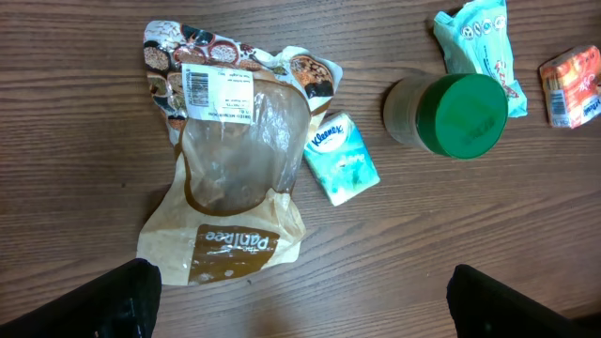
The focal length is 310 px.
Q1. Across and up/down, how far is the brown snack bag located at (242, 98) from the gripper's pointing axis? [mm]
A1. To center the brown snack bag located at (242, 98) on the tool axis, the gripper moves 43 mm to the left and 22 mm up.

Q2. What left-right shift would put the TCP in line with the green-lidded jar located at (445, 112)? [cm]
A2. For the green-lidded jar located at (445, 112): 10.8 cm to the right.

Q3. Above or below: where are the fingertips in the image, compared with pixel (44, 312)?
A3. In the image, the fingertips are above pixel (44, 312).

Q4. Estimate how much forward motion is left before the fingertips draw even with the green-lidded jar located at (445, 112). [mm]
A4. It's 153 mm.

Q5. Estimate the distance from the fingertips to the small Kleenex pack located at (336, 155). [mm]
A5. 188 mm away.

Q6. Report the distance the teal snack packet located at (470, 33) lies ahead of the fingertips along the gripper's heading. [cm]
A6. 23.5 cm along the approach axis.

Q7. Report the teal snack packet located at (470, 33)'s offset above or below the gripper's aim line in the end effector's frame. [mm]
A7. The gripper's vertical error to the teal snack packet located at (470, 33), expressed in its own frame, is 63 mm up.

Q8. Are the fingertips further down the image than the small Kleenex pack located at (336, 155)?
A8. Yes.

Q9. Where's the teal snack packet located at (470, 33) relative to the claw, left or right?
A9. Right!

